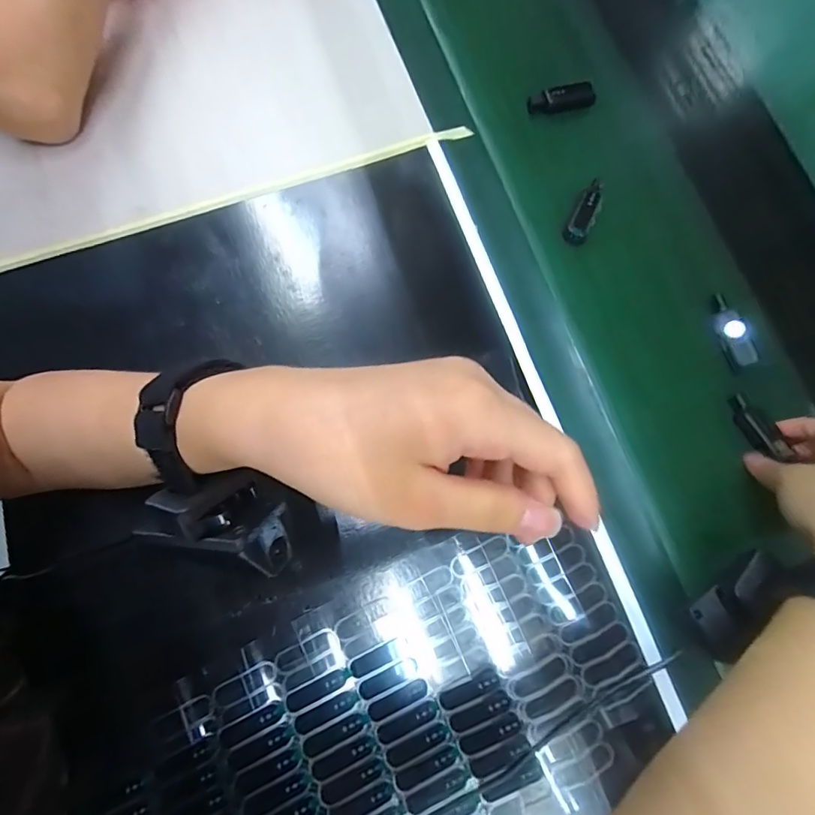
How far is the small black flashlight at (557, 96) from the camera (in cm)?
38.5
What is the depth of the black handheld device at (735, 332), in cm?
33.6
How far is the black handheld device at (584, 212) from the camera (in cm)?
36.0
